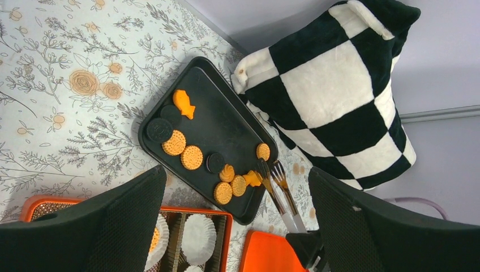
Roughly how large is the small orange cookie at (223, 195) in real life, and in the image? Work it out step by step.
Actual span: about 4.8 cm
Edge pixels: (223, 182), (223, 204)
Span in the image = 204 - 182 = 22 px
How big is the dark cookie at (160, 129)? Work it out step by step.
Actual span: about 4.4 cm
Edge pixels: (147, 126), (172, 133)
Span in the image = sqrt((172 - 147)^2 + (133 - 126)^2) = 26 px
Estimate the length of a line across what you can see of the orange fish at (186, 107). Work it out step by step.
Actual span: about 6.2 cm
Edge pixels: (175, 91), (193, 117)
Span in the image = sqrt((193 - 175)^2 + (117 - 91)^2) = 32 px
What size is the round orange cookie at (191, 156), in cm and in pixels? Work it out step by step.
Actual span: about 4.7 cm
Edge pixels: (191, 145), (191, 169)
Span in the image = 169 - 145 = 24 px
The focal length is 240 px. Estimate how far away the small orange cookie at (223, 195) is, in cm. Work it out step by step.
Depth = focal length * actual span / span in the image = 240 * 4.8 / 22 = 52.4 cm
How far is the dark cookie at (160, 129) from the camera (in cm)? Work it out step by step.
Depth = focal length * actual span / span in the image = 240 * 4.4 / 26 = 40.6 cm
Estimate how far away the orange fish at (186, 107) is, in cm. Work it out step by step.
Depth = focal length * actual span / span in the image = 240 * 6.2 / 32 = 46.5 cm
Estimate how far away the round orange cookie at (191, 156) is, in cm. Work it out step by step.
Depth = focal length * actual span / span in the image = 240 * 4.7 / 24 = 47.0 cm
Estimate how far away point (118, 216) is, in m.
0.090
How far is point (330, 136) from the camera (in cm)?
59.4
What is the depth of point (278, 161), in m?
0.614
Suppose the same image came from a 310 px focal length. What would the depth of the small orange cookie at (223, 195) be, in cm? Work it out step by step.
Depth = focal length * actual span / span in the image = 310 * 4.8 / 22 = 67.6 cm
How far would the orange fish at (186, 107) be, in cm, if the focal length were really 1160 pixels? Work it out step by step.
Depth = focal length * actual span / span in the image = 1160 * 6.2 / 32 = 224.8 cm
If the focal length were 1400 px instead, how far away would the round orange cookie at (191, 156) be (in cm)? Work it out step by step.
Depth = focal length * actual span / span in the image = 1400 * 4.7 / 24 = 274.2 cm
